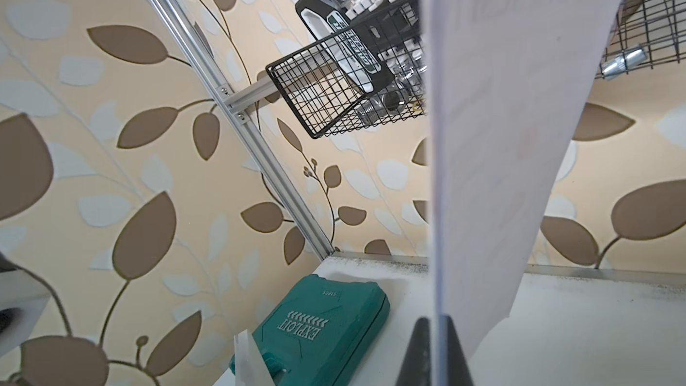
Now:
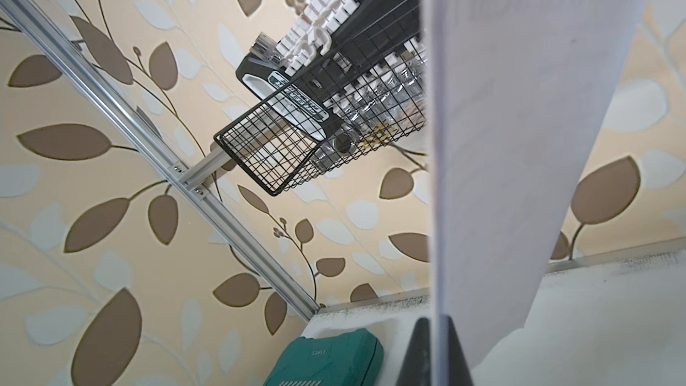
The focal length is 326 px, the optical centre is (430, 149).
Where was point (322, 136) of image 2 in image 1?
[370, 88]
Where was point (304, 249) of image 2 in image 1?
[329, 193]
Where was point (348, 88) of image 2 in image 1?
[408, 43]
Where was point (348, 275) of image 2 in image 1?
[367, 228]
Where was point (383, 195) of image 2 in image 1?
[415, 160]
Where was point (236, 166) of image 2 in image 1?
[280, 100]
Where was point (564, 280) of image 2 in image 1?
[586, 287]
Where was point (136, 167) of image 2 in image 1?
[187, 81]
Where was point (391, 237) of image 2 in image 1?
[415, 202]
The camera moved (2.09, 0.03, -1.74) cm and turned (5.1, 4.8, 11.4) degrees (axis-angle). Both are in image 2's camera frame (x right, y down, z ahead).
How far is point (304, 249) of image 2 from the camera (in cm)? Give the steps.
Same point in image 1: (329, 193)
Lens distortion: small, but non-square pixels can throw off triangulation
Depth by eye ≈ 73.5 cm
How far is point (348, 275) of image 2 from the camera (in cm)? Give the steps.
Same point in image 1: (367, 228)
Lens distortion: small, but non-square pixels can throw off triangulation
Depth by eye ≈ 73.2 cm
